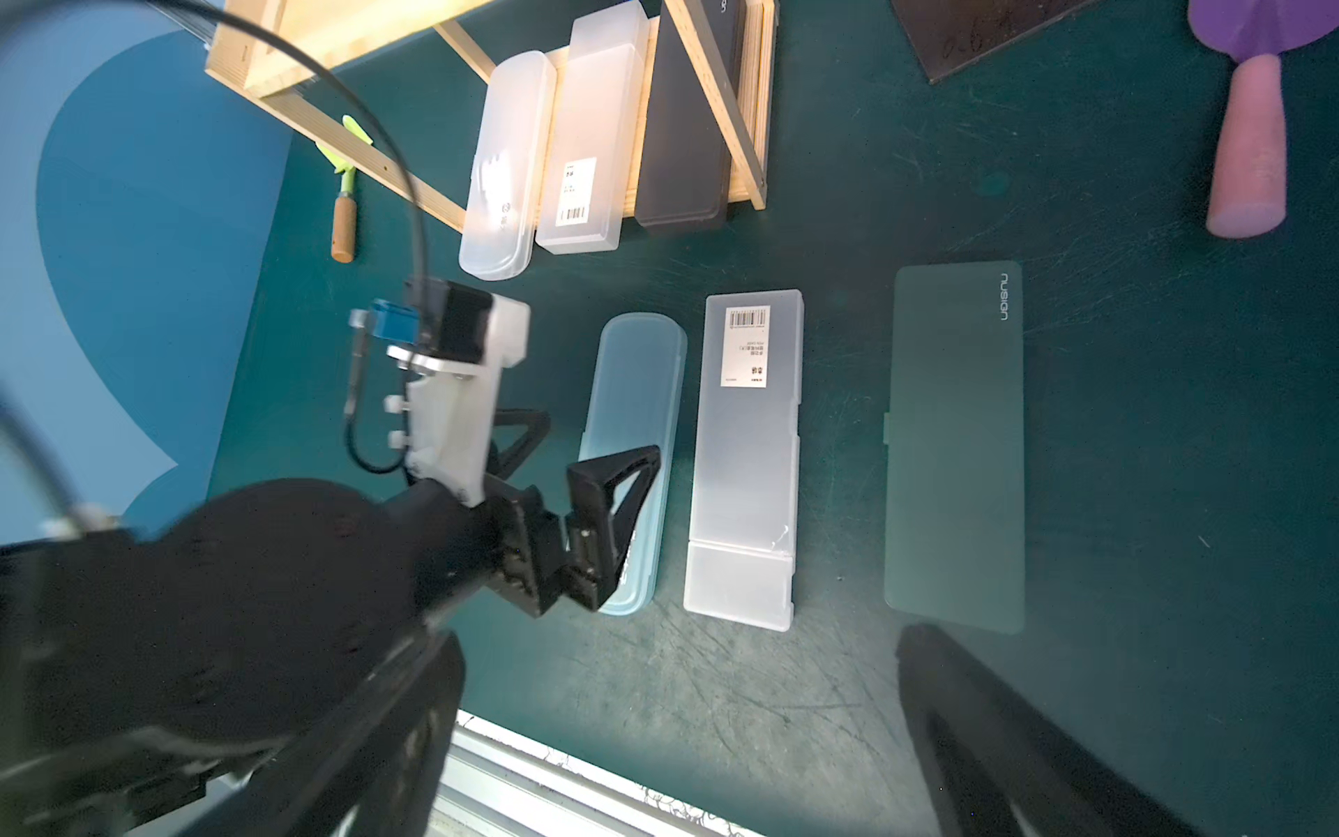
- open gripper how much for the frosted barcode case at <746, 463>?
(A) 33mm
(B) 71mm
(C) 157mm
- (B)
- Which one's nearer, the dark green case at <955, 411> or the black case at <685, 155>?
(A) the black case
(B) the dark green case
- (B)
